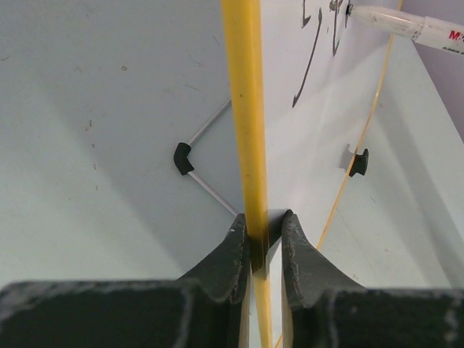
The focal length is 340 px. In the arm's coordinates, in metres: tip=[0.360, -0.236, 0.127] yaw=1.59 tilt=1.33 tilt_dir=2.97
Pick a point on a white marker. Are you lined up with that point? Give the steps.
White marker: pixel (433, 33)
Where the gripper would land if it went straight down: (165, 260)
Gap right in the picture ≈ 0.026 m
Gap up in the picture ≈ 0.065 m
Picture right, in the arm's axes = (cos(yaw), sin(yaw)) = (cos(1.59), sin(1.59)) = (-0.019, 1.000)
Picture up, in the arm's axes = (-sin(yaw), cos(yaw)) = (-1.000, -0.019)
Move = gap right * picture right + gap up * picture up = 0.026 * (-0.019, 1.000) + 0.065 * (-1.000, -0.019) = (-0.065, 0.025) m
Target = tip + move = (0.360, -0.236) + (-0.065, 0.025) = (0.295, -0.211) m
Distance to move = sqrt((-0.065)^2 + 0.025^2) = 0.070 m
Lined up (within 0.02 m)? 0.070 >= 0.02, so no
